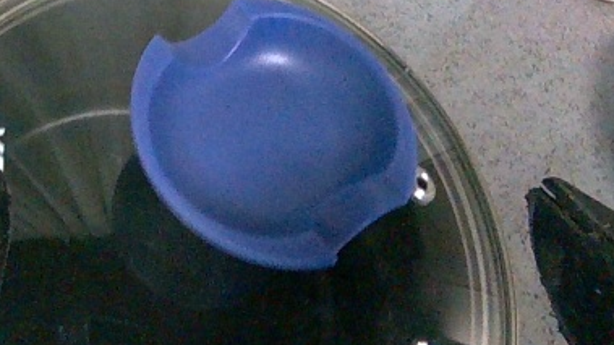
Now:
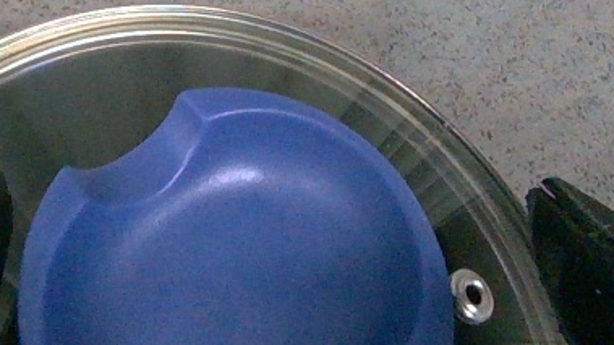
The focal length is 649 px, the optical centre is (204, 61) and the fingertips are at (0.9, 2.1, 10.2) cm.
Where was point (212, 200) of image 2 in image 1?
[250, 74]
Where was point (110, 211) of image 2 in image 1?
[188, 70]
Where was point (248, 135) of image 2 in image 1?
[276, 32]
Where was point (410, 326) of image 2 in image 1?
[386, 165]
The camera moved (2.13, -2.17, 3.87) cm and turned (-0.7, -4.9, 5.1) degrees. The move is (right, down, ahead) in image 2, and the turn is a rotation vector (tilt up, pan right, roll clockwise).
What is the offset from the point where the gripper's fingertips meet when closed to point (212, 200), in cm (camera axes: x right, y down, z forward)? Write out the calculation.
Match in image 1: (250, 74)
Lens distortion: small
With the camera's turn undone = (250, 74) rotated by (0.7, 4.9, -5.1) degrees = (307, 59)
Parallax in y = 59 - 200 = -141 px
Pixels from centre = 59 - 61 = -2 px
Depth = (focal length * move down - pixels from centre * move ahead) / parallax = (649 * (-2.17) - (-2) * 3.87) / (-141) = (-1408.33 - (-7.74)) / (-141) = -1400.59 / (-141) = 9.9 cm
Right of the camera = (x - centre x) * depth / focal length = (212 - 204) * 9.9 / 649 = 0.1 cm
Down from the camera = (y - centre y) * depth / focal length = (200 - 61) * 9.9 / 649 = 2.1 cm
Offset = (right, down, depth) - fingertips = (0.1, 2.1, 9.9) - (0.9, 2.1, 10.2) = (-0.8, 0.0, -0.3) cm
Is that point where the fingertips would close? yes
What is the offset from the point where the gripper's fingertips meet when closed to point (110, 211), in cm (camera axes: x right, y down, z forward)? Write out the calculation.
Match in image 1: (188, 70)
Lens distortion: small
With the camera's turn undone = (188, 70) rotated by (0.7, 4.9, -5.1) degrees = (244, 61)
Parallax in y = 61 - 211 = -150 px
Pixels from centre = 61 - 61 = 0 px
Depth = (focal length * move down - pixels from centre * move ahead) / parallax = (649 * (-2.17) - 0 * 3.87) / (-150) = (-1408.33 - 0) / (-150) = -1408.33 / (-150) = 9.4 cm
Right of the camera = (x - centre x) * depth / focal length = (110 - 204) * 9.4 / 649 = -1.4 cm
Down from the camera = (y - centre y) * depth / focal length = (211 - 61) * 9.4 / 649 = 2.2 cm
Offset = (right, down, depth) - fingertips = (-1.4, 2.2, 9.4) - (0.9, 2.1, 10.2) = (-2.3, 0.1, -0.8) cm
Is that point where the fingertips would close? maybe
